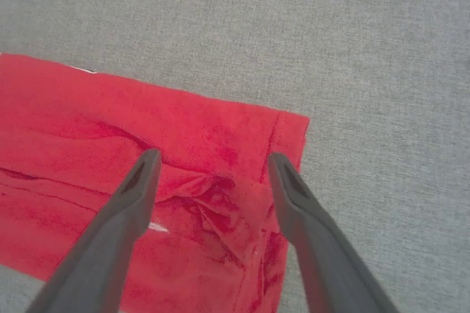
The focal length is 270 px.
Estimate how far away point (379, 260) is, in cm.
14.4
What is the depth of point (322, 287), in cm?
6.3
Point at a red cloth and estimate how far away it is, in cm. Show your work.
Pixel: (23, 132)
Opposite edges: (31, 275), (84, 70)
Span in pixels = sqrt((84 - 31)^2 + (275 - 70)^2) = 212 px
Physical span: about 13.6 cm
Depth = focal length * physical span / span in pixels = 270 * 13.6 / 212 = 17.3 cm
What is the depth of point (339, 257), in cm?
6.5
